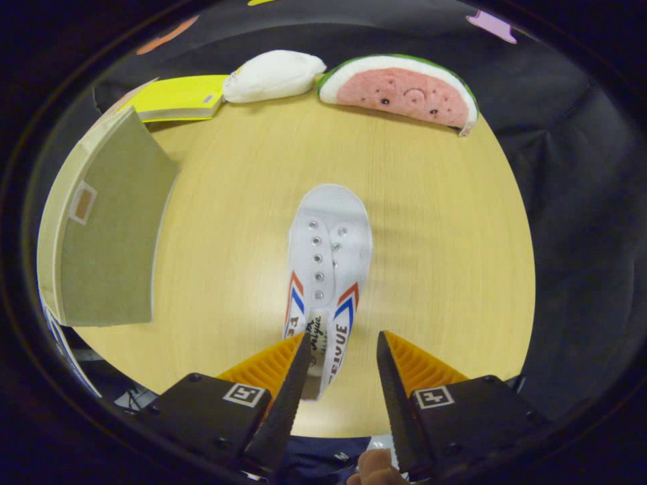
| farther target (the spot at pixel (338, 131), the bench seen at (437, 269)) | spot at pixel (338, 131) |
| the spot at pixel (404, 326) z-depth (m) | 0.216 |
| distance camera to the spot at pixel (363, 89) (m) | 0.261 |
